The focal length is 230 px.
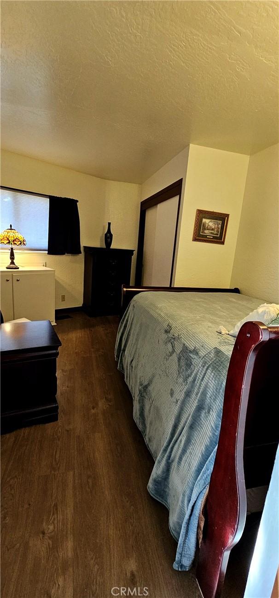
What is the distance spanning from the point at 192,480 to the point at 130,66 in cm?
216

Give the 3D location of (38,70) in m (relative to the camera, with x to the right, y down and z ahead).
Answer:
(-0.66, -1.49, 1.51)

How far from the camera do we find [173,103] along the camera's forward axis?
1.75m

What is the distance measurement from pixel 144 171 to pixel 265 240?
2019mm

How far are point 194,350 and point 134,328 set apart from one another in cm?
82

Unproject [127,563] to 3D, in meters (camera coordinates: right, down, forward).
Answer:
(-0.04, 0.98, 0.86)

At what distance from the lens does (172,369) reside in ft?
3.66

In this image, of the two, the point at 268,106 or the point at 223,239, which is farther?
the point at 223,239

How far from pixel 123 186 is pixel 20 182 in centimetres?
163

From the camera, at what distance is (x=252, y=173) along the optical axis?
2.50 meters

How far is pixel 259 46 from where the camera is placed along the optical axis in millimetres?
1222

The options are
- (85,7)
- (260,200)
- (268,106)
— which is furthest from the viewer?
(260,200)

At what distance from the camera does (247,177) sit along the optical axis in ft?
8.40

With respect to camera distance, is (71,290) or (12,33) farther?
(71,290)

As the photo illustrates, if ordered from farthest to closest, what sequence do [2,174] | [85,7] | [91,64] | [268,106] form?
[2,174] → [268,106] → [91,64] → [85,7]

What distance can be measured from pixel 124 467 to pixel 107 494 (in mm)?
163

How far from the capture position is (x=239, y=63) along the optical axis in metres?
1.33

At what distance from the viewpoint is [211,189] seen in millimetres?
2521

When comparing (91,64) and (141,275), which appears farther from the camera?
(141,275)

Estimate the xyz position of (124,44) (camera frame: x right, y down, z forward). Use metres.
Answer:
(-0.08, -1.40, 1.27)

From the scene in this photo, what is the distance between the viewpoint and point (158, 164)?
3.04 meters

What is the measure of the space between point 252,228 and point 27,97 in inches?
92.3

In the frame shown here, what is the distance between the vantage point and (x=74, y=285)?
3.91m
